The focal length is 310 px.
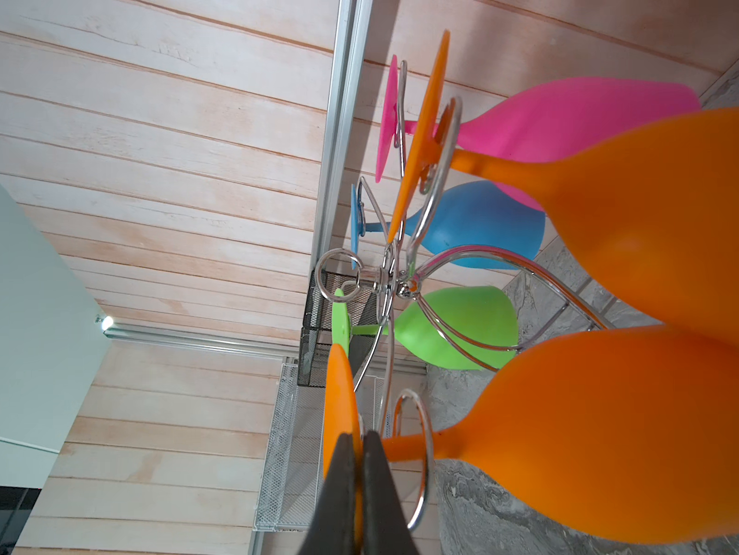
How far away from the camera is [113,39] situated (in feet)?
1.104

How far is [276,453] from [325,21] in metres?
0.781

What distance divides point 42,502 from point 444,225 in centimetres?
102.8

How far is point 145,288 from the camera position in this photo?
0.733 metres

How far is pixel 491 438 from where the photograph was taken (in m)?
0.122

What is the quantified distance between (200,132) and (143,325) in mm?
681

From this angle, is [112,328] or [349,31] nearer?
[349,31]

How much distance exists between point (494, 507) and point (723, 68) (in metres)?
0.648

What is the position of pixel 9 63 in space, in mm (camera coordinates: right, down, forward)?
(-446, -250, 358)

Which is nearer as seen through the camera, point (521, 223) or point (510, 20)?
point (521, 223)

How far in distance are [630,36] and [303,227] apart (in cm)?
47.7

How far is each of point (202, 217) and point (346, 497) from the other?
1.937ft

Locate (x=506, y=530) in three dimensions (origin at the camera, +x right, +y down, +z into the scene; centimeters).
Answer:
(22.7, 39.5, 53.4)

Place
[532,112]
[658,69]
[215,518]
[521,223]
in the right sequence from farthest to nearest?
[215,518] → [658,69] → [521,223] → [532,112]

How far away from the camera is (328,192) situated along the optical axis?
17.27 inches

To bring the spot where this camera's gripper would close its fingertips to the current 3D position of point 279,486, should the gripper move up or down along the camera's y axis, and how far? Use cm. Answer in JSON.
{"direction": "down", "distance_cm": 39.4}

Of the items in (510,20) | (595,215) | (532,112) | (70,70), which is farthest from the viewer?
(70,70)

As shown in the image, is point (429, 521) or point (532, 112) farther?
point (429, 521)

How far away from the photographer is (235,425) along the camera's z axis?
830 millimetres

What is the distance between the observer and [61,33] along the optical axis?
33.2 centimetres

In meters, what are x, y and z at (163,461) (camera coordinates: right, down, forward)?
(-0.514, 0.428, 0.756)

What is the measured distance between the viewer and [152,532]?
27.17 inches

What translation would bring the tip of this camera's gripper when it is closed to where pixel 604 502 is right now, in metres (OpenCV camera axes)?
(0.086, 0.023, 0.016)

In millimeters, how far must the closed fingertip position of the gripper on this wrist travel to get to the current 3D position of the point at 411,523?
96

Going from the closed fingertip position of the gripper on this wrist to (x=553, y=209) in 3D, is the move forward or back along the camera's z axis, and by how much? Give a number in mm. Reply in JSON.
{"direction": "forward", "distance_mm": 29}

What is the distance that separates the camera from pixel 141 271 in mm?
682

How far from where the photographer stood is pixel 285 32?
328 mm
